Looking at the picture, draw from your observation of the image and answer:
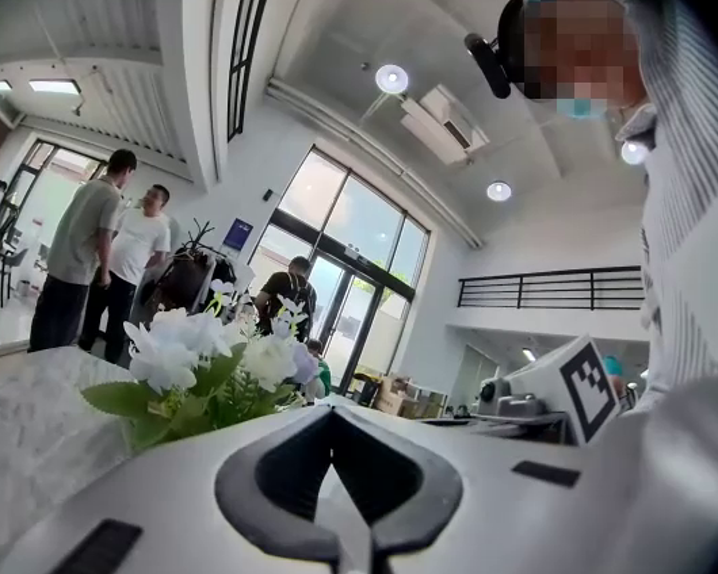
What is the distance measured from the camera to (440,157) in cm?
401.9

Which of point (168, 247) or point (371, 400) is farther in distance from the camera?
point (371, 400)

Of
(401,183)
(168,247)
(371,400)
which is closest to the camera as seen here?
(168,247)

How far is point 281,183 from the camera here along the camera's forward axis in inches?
126.43

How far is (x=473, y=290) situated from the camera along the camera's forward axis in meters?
5.122

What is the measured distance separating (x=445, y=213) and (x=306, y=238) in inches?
136.51

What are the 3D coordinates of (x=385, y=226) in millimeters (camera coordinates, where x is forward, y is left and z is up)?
(4677, -619, 1384)

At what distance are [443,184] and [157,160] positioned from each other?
6129 mm

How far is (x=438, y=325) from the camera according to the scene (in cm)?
493.2

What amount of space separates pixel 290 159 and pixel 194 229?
2121 mm

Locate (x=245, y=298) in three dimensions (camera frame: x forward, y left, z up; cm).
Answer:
(255.2, 155.3, -14.3)

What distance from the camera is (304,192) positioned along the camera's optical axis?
3672 millimetres

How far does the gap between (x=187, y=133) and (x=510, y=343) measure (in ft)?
25.619

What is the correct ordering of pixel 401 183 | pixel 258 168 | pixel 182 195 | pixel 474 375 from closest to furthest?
pixel 182 195
pixel 258 168
pixel 401 183
pixel 474 375

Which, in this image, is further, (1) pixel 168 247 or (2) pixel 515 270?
(2) pixel 515 270

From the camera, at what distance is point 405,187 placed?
15.255 feet

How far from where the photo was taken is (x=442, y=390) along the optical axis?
496.5cm

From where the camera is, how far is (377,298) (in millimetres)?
4401

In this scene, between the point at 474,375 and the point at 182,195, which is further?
the point at 474,375

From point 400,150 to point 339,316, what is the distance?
3990 mm

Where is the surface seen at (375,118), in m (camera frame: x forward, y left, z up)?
(3.924, -0.481, 3.736)

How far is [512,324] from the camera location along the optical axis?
156.22 inches

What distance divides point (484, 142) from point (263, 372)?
16.414ft
